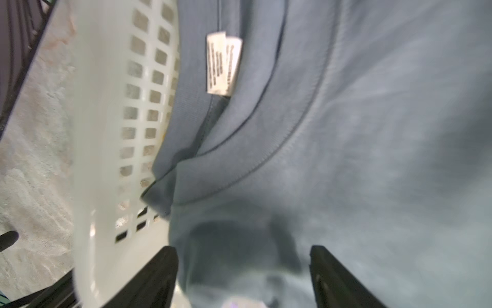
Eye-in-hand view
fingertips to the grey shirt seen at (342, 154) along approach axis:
2 centimetres
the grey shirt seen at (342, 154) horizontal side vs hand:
right
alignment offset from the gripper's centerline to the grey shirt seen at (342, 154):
right: 5 centimetres, up: 5 centimetres
